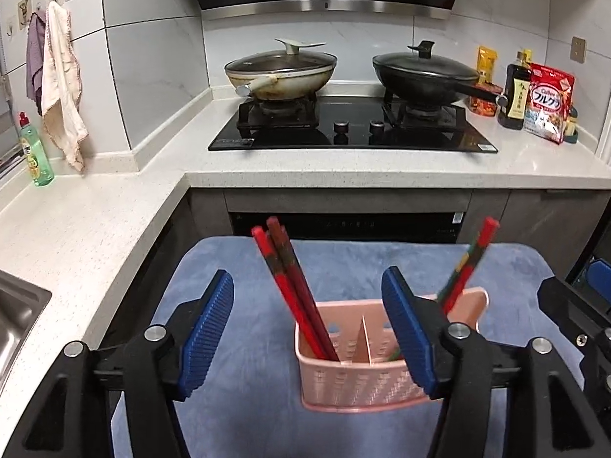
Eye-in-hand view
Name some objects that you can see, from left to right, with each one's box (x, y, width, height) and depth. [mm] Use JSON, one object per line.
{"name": "black gas stove", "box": [208, 94, 289, 59], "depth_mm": 840}
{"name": "white wok with lid", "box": [225, 39, 112, 61], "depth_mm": 706}
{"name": "red chopstick", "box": [251, 226, 77, 134], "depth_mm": 214}
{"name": "red chopstick", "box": [267, 216, 73, 146], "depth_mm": 223}
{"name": "pink plastic basket", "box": [295, 288, 194, 125], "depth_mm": 269}
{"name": "black frying pan", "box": [373, 41, 125, 67], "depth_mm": 685}
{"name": "red chopstick", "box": [438, 217, 61, 98], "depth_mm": 226}
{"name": "dark sauce bottle", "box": [498, 50, 34, 80], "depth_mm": 803}
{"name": "red snack bag", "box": [524, 63, 51, 81], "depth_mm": 741}

